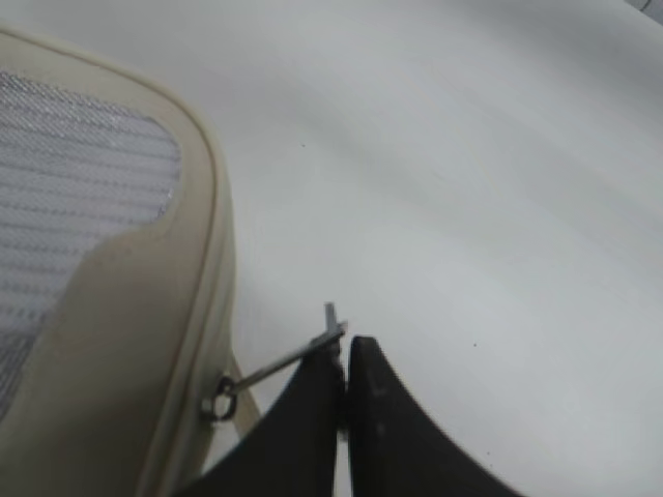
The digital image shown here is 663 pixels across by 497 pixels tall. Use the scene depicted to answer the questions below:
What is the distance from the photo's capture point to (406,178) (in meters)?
0.339

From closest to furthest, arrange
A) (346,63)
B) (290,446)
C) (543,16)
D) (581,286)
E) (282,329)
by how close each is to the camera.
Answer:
(290,446)
(282,329)
(581,286)
(346,63)
(543,16)

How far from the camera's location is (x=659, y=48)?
48.2 cm

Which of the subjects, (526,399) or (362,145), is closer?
(526,399)

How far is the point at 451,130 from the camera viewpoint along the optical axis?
1.211 ft

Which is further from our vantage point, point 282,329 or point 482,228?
point 482,228

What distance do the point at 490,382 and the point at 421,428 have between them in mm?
219

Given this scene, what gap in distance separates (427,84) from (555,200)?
0.415 feet

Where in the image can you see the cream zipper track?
(212, 281)

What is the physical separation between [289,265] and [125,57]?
182 mm

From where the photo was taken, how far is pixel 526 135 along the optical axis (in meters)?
0.384

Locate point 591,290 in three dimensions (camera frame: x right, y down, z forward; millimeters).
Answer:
(164, 37, 325)

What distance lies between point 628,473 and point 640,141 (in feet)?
0.848

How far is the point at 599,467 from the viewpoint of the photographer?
0.269 meters

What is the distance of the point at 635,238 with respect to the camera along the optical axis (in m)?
0.355

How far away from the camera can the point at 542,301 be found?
313 mm

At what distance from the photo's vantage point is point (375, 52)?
39.3 cm

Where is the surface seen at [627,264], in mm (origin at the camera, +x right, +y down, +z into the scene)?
(196, 22, 342)
